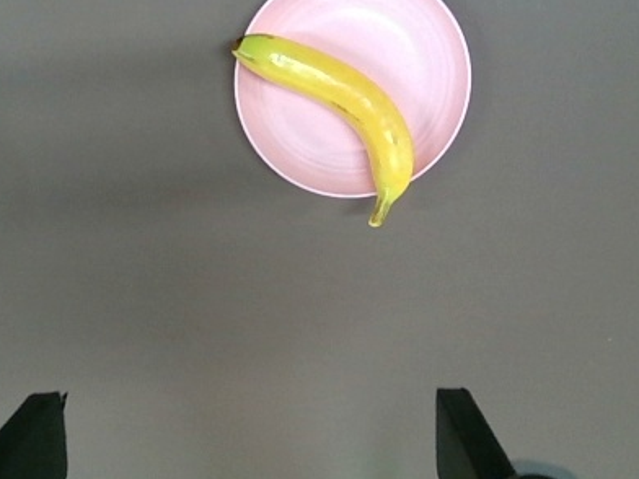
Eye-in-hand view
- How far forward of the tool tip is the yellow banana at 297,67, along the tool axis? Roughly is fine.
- about 0.35 metres
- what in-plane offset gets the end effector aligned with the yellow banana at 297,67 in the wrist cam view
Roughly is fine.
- right: 0.02 metres / up: 0.10 metres
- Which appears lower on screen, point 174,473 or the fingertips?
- point 174,473
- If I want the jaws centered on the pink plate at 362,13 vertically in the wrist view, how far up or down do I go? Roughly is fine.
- up: 0.15 metres
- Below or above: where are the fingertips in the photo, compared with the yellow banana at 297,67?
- below
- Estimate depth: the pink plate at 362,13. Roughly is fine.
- about 0.52 metres
